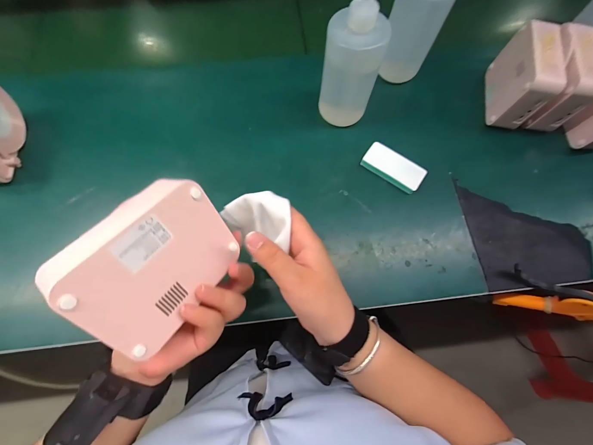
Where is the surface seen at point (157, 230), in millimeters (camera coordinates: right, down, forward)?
(-108, 7, 214)

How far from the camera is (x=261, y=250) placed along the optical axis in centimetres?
24.2

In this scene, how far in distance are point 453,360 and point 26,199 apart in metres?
1.581

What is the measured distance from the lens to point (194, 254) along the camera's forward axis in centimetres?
24.3

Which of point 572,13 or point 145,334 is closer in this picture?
point 145,334

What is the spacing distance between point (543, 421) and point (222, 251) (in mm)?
1353

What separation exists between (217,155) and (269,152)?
8.4 cm

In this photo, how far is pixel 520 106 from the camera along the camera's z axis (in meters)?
0.398

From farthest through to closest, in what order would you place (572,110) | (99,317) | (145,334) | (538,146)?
(538,146) > (572,110) > (145,334) > (99,317)

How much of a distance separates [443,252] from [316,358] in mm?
235

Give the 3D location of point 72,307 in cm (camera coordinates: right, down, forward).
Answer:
(-14.4, 5.4, 17.6)

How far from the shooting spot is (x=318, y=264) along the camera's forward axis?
25.6cm

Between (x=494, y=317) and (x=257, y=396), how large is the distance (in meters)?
1.133

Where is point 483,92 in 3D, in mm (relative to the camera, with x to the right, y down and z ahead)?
(325, -226, 478)

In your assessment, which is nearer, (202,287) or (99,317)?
(99,317)

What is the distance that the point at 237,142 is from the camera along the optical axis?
1.471ft

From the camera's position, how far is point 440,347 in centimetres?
133.2

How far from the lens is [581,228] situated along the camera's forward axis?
0.405 metres

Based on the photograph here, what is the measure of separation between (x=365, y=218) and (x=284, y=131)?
19.4 centimetres

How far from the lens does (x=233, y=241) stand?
27.2 cm

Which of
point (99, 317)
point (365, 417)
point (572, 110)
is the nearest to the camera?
point (99, 317)

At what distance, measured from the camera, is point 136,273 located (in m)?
0.205
